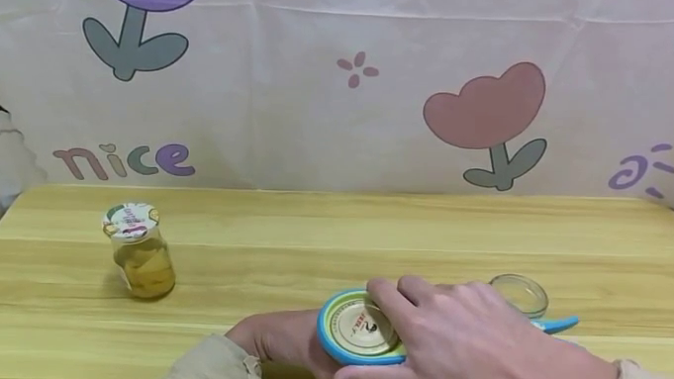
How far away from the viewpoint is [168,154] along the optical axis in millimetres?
651

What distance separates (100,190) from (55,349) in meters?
0.300

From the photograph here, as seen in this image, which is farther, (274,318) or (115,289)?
(115,289)

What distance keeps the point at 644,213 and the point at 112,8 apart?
78.0 centimetres

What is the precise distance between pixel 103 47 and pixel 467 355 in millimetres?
518

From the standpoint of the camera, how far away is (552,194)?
77.0 centimetres

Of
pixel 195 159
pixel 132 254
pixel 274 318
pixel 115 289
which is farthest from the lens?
pixel 195 159

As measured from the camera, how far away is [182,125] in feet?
2.033

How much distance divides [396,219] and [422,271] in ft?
0.336

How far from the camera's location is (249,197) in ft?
2.277

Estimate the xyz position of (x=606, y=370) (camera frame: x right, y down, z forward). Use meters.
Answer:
(0.171, 0.130, 0.304)

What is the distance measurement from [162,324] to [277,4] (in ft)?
1.357

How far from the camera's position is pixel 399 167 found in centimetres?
69.5

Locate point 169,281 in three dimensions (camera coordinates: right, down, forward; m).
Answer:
(-0.200, 0.121, 0.521)

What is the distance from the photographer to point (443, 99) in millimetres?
614

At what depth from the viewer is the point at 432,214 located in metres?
0.680

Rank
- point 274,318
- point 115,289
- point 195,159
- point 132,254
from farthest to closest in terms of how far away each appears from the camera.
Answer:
point 195,159, point 115,289, point 132,254, point 274,318

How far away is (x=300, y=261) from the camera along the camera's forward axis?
1.912 ft

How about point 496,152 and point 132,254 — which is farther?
point 496,152

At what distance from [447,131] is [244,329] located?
0.406 m

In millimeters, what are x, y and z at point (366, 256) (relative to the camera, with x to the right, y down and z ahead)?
(38, 98, 599)

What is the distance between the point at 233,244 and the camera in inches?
23.59
